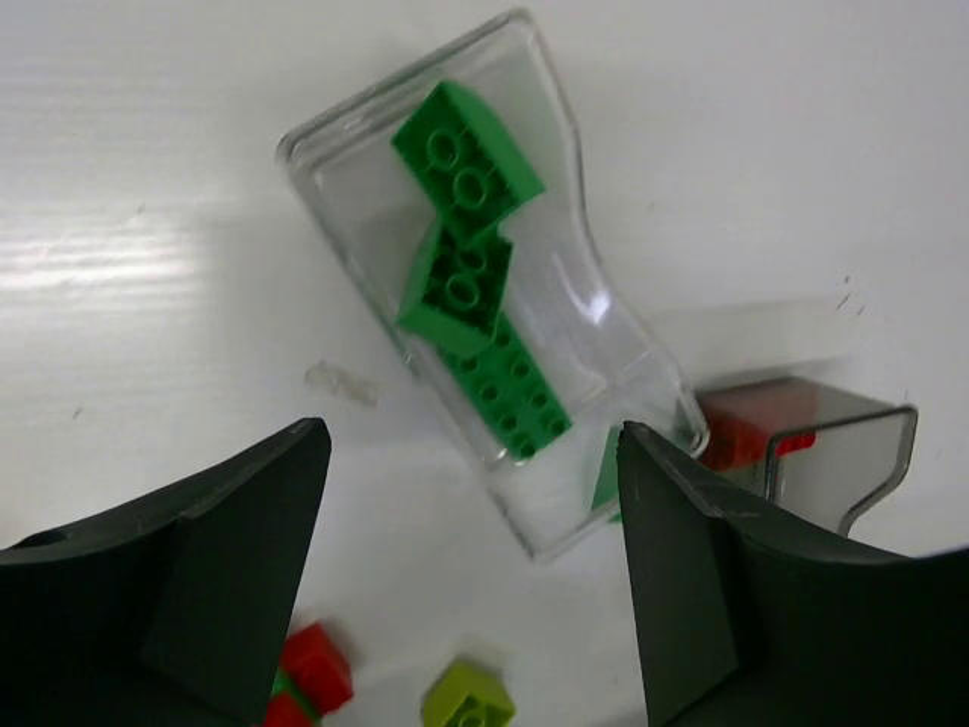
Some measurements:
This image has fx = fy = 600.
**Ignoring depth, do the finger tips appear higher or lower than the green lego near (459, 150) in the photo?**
Lower

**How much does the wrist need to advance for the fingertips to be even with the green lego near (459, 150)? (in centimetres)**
10.0 centimetres

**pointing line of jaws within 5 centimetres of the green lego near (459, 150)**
Yes

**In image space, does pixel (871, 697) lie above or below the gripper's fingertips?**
Below

